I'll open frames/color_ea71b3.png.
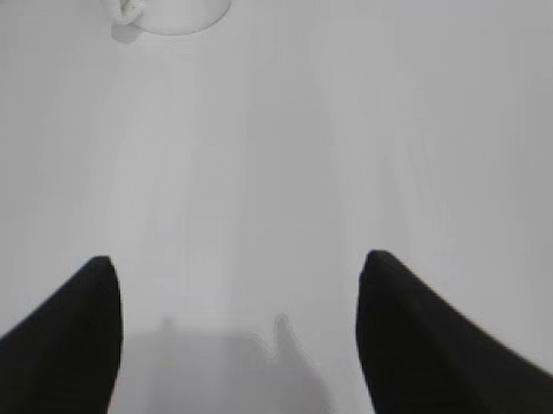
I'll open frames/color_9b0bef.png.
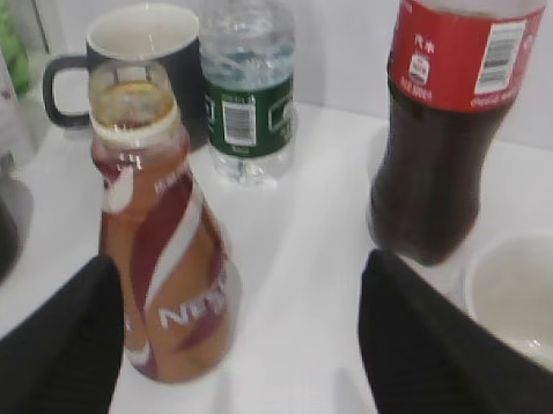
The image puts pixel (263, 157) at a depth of 0.36 meters.
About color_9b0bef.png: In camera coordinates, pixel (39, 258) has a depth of 0.32 meters.
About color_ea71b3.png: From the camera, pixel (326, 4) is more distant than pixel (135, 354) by 0.15 meters.
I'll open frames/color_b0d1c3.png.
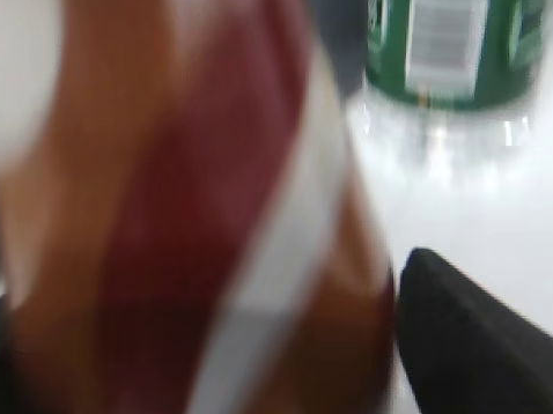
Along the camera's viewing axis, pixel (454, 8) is 0.16 meters out.
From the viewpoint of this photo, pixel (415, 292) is 0.11 meters away.
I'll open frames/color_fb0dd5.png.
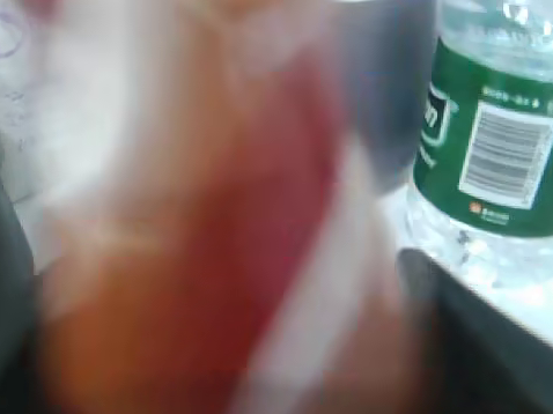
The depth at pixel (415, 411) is 0.10 meters.
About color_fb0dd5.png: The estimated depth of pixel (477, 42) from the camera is 0.15 meters.
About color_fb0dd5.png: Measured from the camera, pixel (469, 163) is 0.17 meters away.
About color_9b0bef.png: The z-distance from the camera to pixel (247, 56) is 0.32 meters.
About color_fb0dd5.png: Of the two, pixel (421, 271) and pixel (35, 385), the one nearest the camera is pixel (35, 385).
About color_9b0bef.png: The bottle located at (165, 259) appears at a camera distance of 0.20 meters.
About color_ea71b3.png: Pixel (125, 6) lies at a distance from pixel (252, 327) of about 0.23 meters.
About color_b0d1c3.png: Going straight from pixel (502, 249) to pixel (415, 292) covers 0.06 meters.
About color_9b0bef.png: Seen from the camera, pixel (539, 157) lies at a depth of 0.39 meters.
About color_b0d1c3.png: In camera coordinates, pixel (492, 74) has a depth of 0.17 meters.
